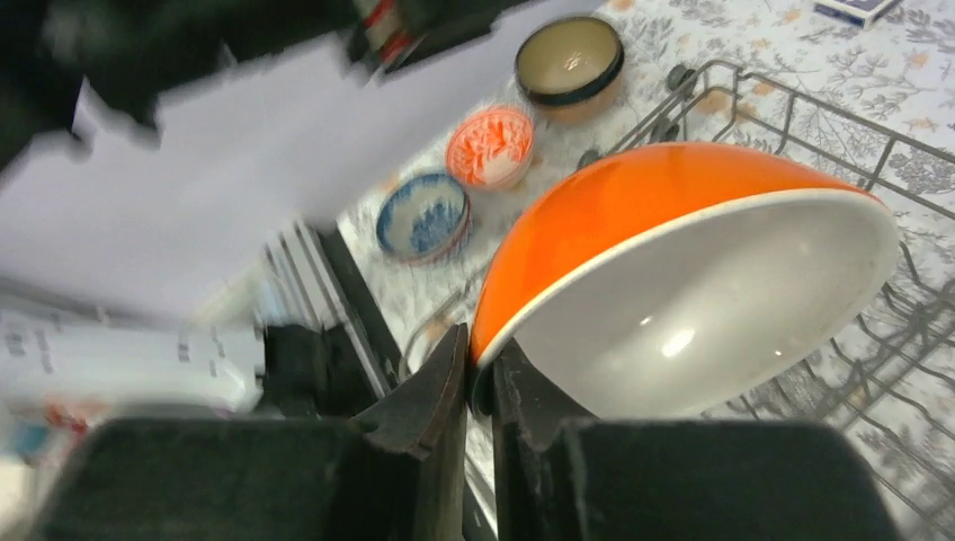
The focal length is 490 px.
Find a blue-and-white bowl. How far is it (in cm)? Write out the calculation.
Position in the image: (426, 211)
Endpoints: (378, 217), (469, 217)
Size in the image = 469 - 378 = 91 px
Physical size ≈ 11.3 cm
Distance from the camera = focal length · physical size / size in the image = 490 · 11.3 / 91 = 60.8 cm
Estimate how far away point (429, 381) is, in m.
0.097
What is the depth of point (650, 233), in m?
0.094
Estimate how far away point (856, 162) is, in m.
0.458
